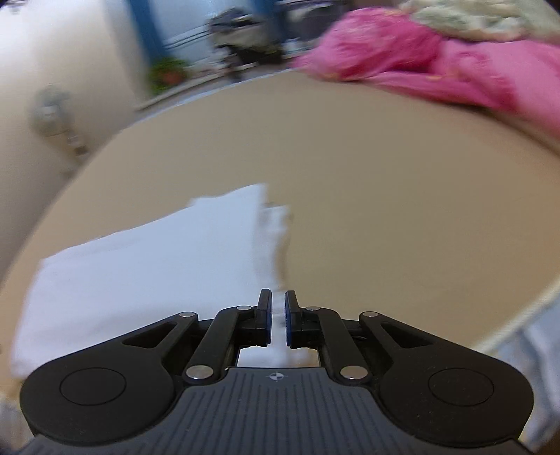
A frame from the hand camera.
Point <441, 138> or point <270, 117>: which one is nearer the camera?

point <441, 138>

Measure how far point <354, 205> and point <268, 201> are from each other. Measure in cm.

about 12.5 cm

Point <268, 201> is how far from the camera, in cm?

about 38.7 cm

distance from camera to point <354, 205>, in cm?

about 34.2 cm

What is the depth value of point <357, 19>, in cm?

about 80.3 cm

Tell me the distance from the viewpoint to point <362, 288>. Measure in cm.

about 25.2 cm

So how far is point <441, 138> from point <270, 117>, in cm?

about 45.3 cm

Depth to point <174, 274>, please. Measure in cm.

about 30.4 cm

